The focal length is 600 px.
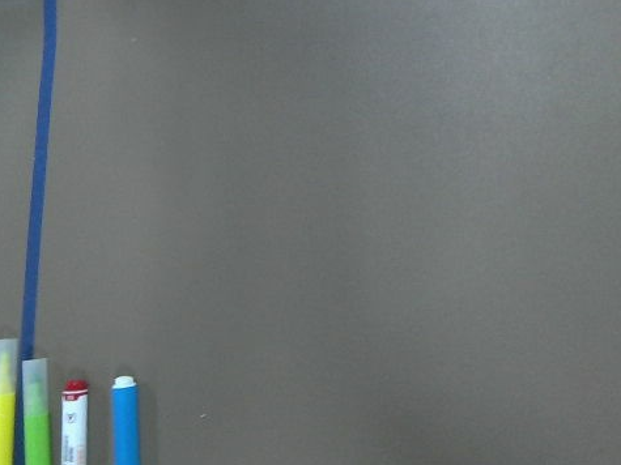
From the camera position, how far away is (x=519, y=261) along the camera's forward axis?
37.1 centimetres

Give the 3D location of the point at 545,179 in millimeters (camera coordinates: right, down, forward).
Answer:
(143, -32, 373)

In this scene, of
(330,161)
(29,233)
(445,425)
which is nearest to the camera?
(445,425)

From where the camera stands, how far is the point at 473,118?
1.253 feet

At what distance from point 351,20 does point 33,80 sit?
0.233 metres

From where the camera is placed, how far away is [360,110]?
39.2 centimetres

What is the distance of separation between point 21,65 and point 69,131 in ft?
0.216

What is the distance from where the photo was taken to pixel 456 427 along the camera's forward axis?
367 mm

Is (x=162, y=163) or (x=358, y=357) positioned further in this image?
(x=162, y=163)

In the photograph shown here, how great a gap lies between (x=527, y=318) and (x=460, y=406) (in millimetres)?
66

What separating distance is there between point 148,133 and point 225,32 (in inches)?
3.49

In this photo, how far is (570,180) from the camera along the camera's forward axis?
1.216 feet

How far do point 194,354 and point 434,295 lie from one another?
15.8 centimetres

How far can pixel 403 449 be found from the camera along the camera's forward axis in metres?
0.370

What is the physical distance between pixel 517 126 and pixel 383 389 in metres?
0.183

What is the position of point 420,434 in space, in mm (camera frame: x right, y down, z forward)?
(65, 121, 370)

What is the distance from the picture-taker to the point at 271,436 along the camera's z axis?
1.251ft

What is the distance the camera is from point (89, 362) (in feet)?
1.321

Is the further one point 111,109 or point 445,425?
point 111,109

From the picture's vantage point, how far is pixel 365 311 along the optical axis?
38.1 centimetres

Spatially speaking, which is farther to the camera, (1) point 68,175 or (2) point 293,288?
(1) point 68,175

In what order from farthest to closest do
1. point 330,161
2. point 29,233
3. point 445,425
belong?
point 29,233 → point 330,161 → point 445,425

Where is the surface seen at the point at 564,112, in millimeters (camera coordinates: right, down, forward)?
(156, -74, 375)
